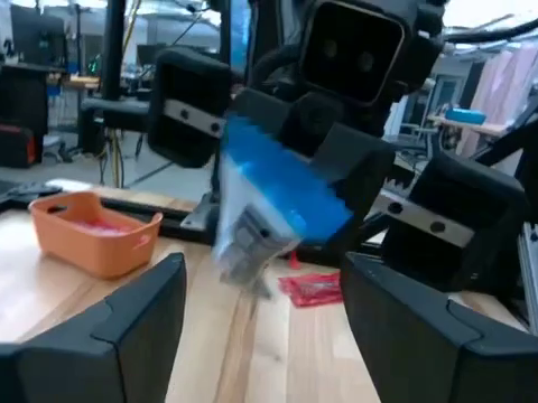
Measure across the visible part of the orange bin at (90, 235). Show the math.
True span ≈ 15.1 cm
Edges: (31, 214), (151, 252)
Span in pixels = √((151 − 31)² + (252 − 214)²) = 126 px
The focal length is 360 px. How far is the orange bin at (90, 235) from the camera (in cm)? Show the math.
Depth = focal length × true span / span in pixels = 360 × 15.1 / 126 = 43.1 cm
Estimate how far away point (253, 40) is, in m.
0.463
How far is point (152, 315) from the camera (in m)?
0.074
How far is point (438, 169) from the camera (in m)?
0.158
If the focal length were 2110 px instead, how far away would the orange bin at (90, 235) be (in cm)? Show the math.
Depth = focal length × true span / span in pixels = 2110 × 15.1 / 126 = 252.9 cm
